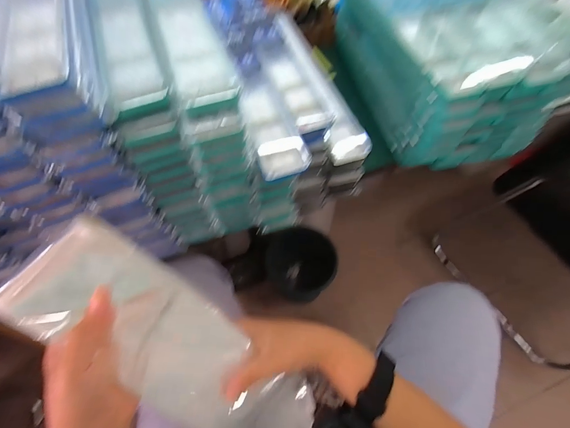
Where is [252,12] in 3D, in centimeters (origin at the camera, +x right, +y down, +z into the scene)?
(-5.6, -34.3, 48.1)

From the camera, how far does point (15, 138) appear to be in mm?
221

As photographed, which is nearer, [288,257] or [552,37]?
[552,37]

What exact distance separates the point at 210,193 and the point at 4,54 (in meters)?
0.208

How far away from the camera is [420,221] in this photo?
50.51 inches

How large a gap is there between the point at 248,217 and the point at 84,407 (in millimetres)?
267

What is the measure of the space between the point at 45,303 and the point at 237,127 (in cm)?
22.5

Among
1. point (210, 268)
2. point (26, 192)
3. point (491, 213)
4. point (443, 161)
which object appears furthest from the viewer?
point (491, 213)

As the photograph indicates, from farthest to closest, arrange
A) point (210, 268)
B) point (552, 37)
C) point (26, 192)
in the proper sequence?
point (552, 37) → point (210, 268) → point (26, 192)

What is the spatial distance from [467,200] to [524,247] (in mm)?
280

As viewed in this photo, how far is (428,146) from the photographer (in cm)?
44.8

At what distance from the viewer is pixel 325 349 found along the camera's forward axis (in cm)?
31.7

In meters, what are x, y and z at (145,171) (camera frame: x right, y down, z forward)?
(-0.154, -0.048, 0.317)

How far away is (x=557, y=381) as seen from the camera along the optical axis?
83.6 centimetres

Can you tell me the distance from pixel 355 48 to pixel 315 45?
0.144 metres

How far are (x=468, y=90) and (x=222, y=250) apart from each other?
77.8 centimetres

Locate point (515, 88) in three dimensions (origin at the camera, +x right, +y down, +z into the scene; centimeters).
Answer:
(32.4, -17.6, 39.7)

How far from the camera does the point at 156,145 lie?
29.3cm

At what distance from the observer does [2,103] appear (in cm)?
20.5

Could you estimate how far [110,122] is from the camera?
24.9 centimetres

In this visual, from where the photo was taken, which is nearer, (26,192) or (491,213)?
(26,192)

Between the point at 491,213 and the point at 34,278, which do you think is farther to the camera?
the point at 491,213

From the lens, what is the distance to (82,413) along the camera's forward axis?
22.9 cm
